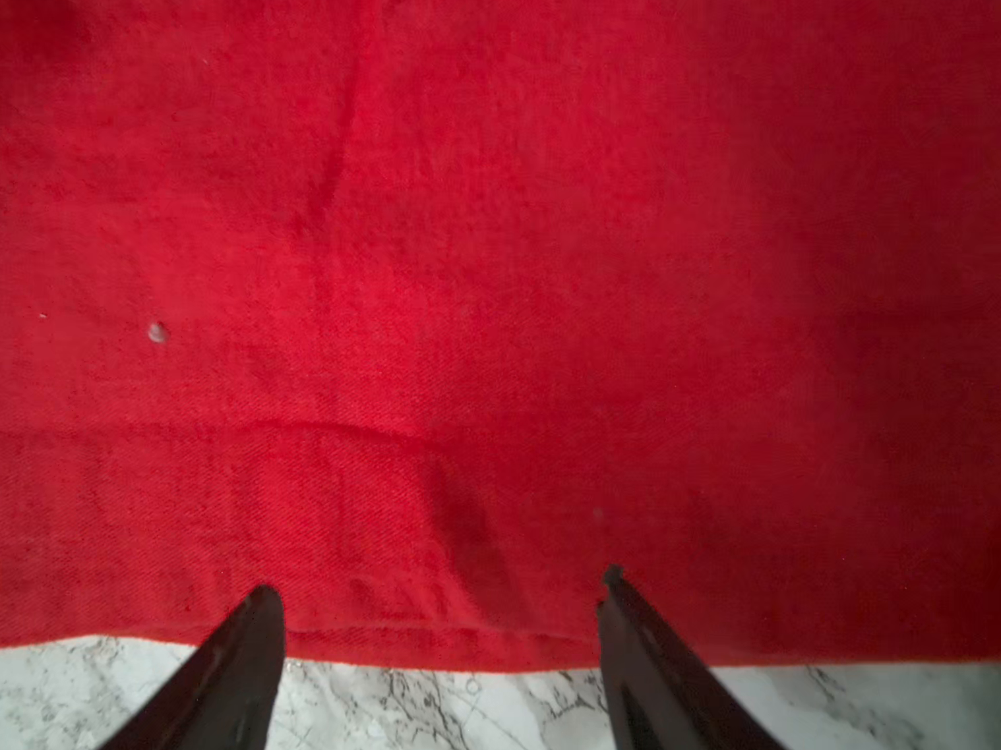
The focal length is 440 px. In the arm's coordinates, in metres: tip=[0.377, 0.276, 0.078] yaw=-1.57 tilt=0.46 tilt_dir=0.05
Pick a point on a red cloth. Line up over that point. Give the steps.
Red cloth: at (598, 273)
Where the gripper would land: (446, 540)
Offset right in the picture ≈ 0.043 m
Offset up in the picture ≈ 0.075 m
Picture right, in the arm's axes = (cos(yaw), sin(yaw)) = (cos(-1.57), sin(-1.57)) = (0.001, -1.000)
Picture up, in the arm's axes = (-sin(yaw), cos(yaw)) = (1.000, 0.001)
Move = offset right · picture right + offset up · picture up = 0.043 · (0.001, -1.000) + 0.075 · (1.000, 0.001) = (0.075, -0.043) m
New position = tip + move = (0.377, 0.276) + (0.075, -0.043) = (0.452, 0.233) m
Distance to move = √(0.075² + (-0.043)²) = 0.086 m
Lined up to begin with (within 0.02 m)? 0.086 ≥ 0.02, so no
